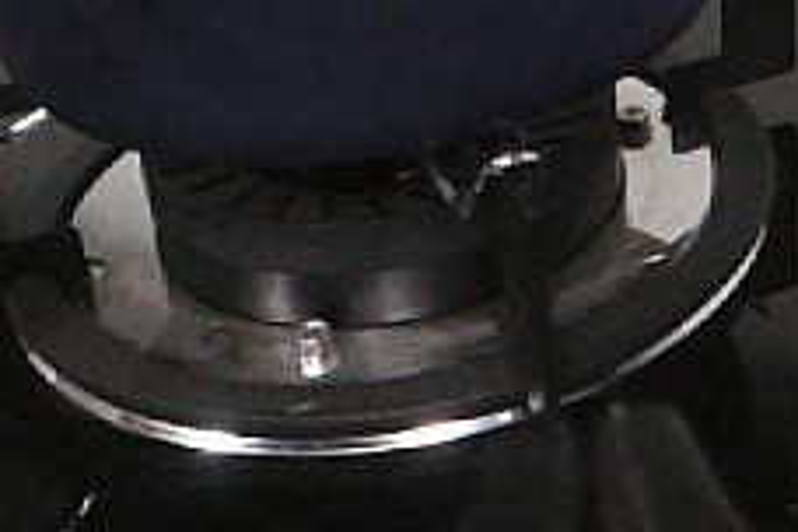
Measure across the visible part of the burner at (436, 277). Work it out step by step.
Physical size ≈ 16.1 cm
Edges: (23, 336), (765, 231)
Size in pixels = √((765 − 23)² + (336 − 231)²) = 749 px
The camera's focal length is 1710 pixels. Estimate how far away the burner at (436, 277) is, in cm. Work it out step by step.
Distance = focal length × physical size ÷ size in pixels = 1710 × 16.1 ÷ 749 = 36.8 cm
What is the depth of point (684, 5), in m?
0.343
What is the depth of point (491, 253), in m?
0.352
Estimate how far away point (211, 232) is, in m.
0.357
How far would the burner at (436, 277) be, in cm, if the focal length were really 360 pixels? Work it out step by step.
Distance = focal length × physical size ÷ size in pixels = 360 × 16.1 ÷ 749 = 7.7 cm
